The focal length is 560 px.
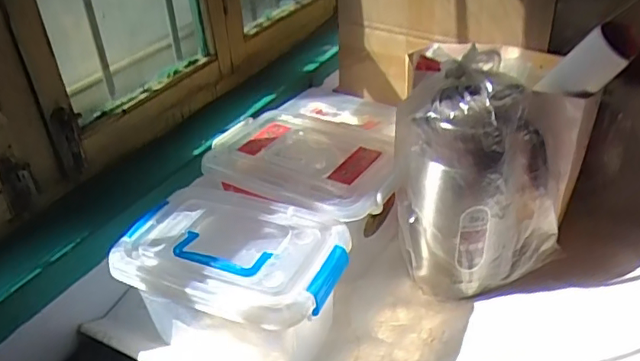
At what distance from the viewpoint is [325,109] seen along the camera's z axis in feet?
3.40

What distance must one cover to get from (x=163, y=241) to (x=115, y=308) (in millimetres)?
186

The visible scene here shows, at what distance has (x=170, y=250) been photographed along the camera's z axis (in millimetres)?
677

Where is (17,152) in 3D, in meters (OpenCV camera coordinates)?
(-0.380, -0.035, 0.702)

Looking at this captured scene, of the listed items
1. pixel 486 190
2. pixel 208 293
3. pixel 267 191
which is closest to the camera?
pixel 208 293

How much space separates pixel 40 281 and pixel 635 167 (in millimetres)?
994

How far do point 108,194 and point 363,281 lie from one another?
0.42 metres

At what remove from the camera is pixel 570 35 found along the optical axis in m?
0.88

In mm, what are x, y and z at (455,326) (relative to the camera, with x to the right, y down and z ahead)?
(183, 198, 755)

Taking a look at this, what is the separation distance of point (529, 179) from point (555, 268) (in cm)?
16.7

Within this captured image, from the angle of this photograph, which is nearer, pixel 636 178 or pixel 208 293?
pixel 208 293

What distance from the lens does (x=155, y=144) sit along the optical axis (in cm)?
93.4

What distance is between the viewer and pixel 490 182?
27.71 inches

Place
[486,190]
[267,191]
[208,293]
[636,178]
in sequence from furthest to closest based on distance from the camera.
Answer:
[636,178] → [267,191] → [486,190] → [208,293]

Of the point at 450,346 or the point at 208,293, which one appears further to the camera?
the point at 450,346

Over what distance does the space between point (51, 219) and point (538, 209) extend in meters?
0.69

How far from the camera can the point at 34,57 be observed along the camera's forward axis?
68.9 centimetres

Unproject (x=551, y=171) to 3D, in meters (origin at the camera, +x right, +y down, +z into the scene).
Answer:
(0.314, -0.012, 0.759)

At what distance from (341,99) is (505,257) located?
43.9cm

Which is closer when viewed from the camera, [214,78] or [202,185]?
[202,185]

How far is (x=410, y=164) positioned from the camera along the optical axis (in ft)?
2.44

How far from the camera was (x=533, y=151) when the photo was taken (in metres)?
0.73

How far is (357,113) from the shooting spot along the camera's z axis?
3.433 feet
